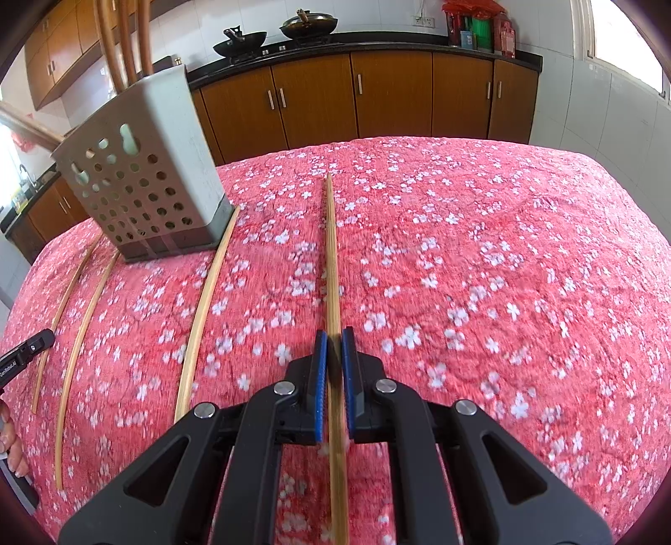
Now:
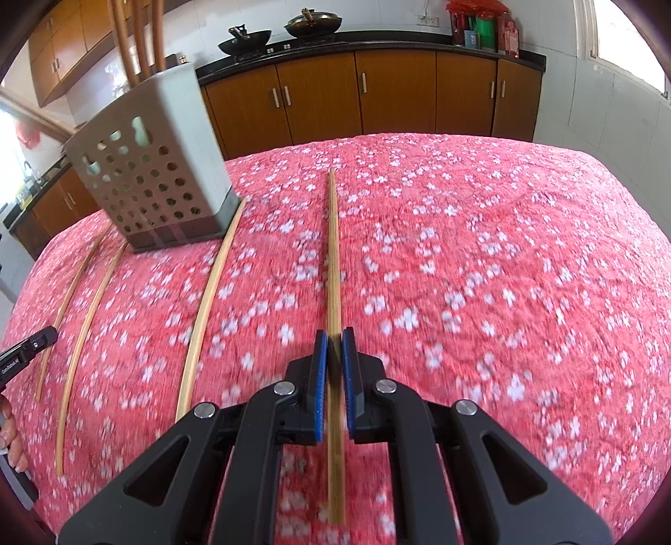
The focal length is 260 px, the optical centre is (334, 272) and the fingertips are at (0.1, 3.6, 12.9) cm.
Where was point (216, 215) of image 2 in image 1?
[208, 226]
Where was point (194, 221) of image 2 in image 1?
[185, 232]
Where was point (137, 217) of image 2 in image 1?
[128, 227]
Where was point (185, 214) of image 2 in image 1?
[176, 225]
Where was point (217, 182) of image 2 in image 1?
[208, 190]
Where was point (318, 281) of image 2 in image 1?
[315, 297]
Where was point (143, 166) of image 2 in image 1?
[132, 175]
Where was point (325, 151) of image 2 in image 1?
[321, 156]
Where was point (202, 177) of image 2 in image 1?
[192, 186]
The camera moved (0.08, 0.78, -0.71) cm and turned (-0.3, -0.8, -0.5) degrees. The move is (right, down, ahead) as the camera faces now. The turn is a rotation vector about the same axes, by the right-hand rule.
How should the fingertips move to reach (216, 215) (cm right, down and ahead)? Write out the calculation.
In image 1: (208, 226)
Lens distortion: small
With the camera's turn undone = (208, 226) rotated by (0.3, 0.8, 0.5) degrees = (213, 224)
Disparity in y = 224 - 215 = 9 px, too small to triangulate
Depth by eye ~ 18.7 cm
Right of the camera ~ -9.4 cm
Down from the camera ~ -4.5 cm
From the fingertips = (right, down, depth) - fingertips = (-9.4, -4.5, 18.7) - (0.1, 3.6, 12.9) = (-9.5, -8.1, 5.8) cm
Between the fingers? no
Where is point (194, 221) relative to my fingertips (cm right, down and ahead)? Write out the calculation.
In image 1: (185, 232)
Lens distortion: too large to triangulate
Depth by eye ~ 18.7 cm
Right of the camera ~ -11.5 cm
Down from the camera ~ -4.1 cm
From the fingertips = (right, down, depth) - fingertips = (-11.5, -4.1, 18.7) - (0.1, 3.6, 12.9) = (-11.6, -7.7, 5.8) cm
Between the fingers? no
